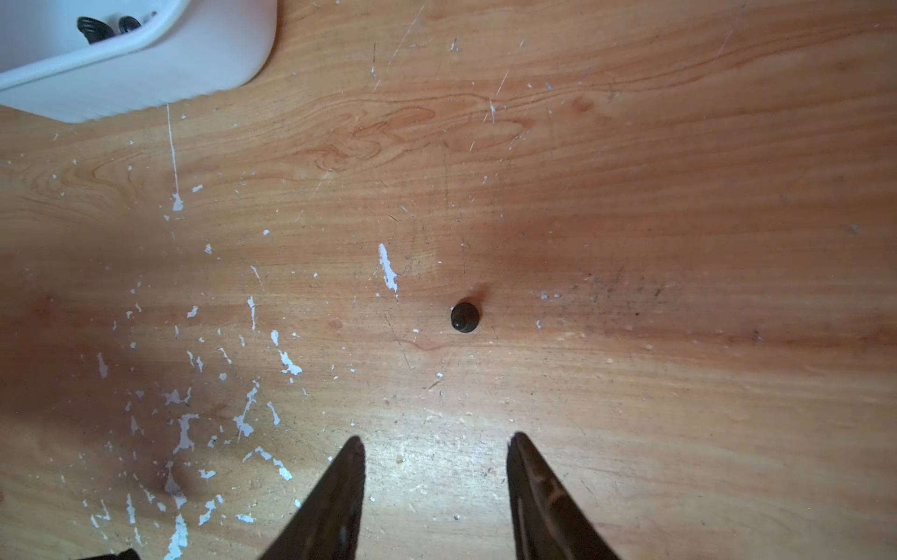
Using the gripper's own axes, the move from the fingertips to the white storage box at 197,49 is 137 millimeters to the left, 114 millimeters up and 146 millimeters forward.
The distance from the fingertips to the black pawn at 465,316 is 78 millimeters.
